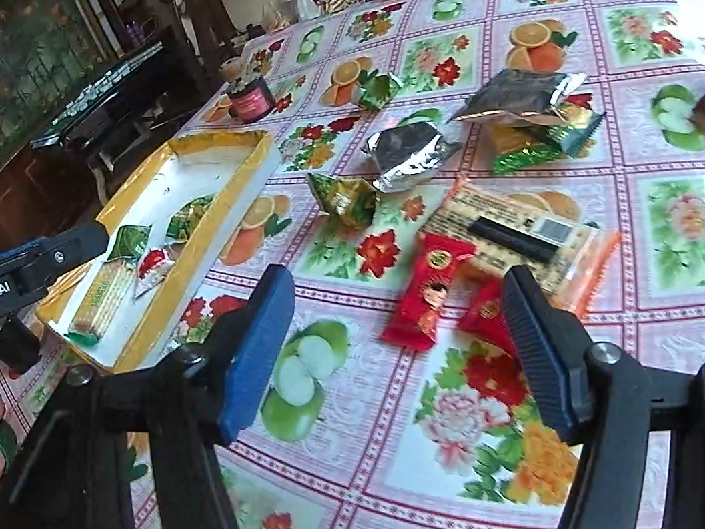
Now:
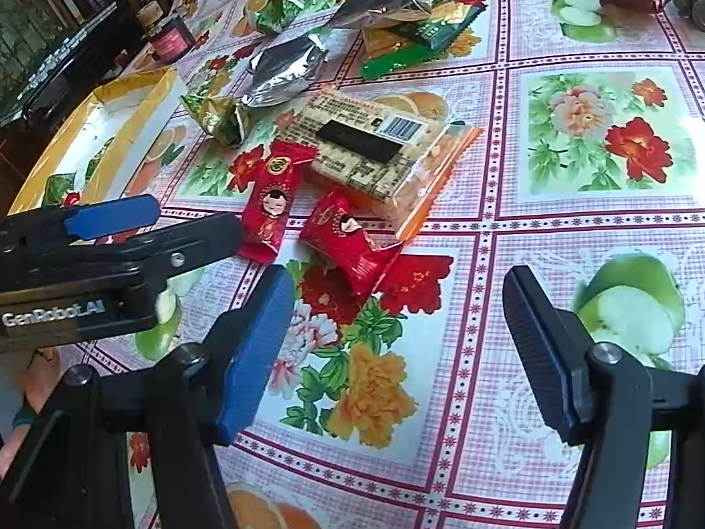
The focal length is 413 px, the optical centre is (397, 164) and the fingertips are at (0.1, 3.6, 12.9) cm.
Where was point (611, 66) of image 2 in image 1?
out of view
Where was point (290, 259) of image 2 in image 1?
[448, 348]
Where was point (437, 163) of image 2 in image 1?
[588, 263]
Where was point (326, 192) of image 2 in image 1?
[481, 285]
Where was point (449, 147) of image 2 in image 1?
[595, 249]
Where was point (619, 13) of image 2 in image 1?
out of view
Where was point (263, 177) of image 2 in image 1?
[423, 270]
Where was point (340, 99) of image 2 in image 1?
[484, 196]
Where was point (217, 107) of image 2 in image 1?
[347, 189]
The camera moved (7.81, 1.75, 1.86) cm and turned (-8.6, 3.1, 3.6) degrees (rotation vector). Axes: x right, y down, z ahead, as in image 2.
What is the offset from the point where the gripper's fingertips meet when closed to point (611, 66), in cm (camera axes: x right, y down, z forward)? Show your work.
Match in image 1: out of view, so can't triangulate
Depth by eye ~ 22.2 cm
Right of the camera ~ 13.0 cm
Down from the camera ~ -6.0 cm
Offset = (right, down, depth) - fingertips = (13.0, -6.0, 22.2) - (0.1, 3.6, 12.9) = (12.9, -9.6, 9.3) cm
Between the fingers? no
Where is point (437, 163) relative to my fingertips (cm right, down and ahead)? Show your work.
Match in image 1: (588, 263)
Lens distortion: too large to triangulate
Depth by eye ~ 19.6 cm
Right of the camera = (x - centre x) * depth / focal length = (437 - 397) * 19.6 / 413 = 1.9 cm
Down from the camera = (y - centre y) * depth / focal length = (163 - 164) * 19.6 / 413 = 0.0 cm
Offset = (right, down, depth) - fingertips = (1.9, 0.0, 19.6) - (0.1, 3.6, 12.9) = (1.8, -3.6, 6.7) cm
Between the fingers? no
